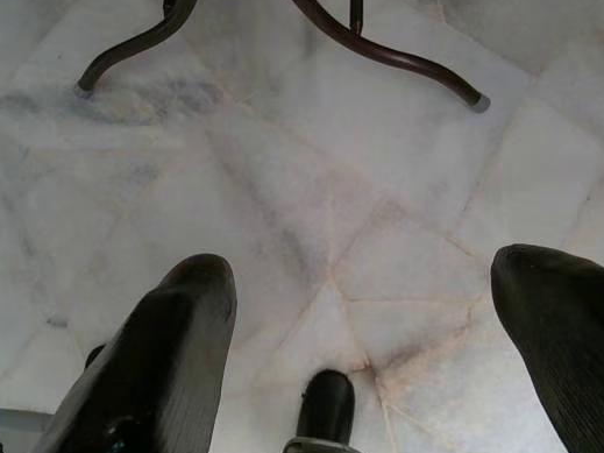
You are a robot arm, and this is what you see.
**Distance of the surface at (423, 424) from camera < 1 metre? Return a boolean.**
true

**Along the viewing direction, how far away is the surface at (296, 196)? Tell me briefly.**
The range from the camera to the surface at (296, 196) is 0.708 metres.

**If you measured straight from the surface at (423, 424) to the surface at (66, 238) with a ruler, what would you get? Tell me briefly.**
The 3D distance between the surface at (423, 424) and the surface at (66, 238) comes to 0.581 metres.

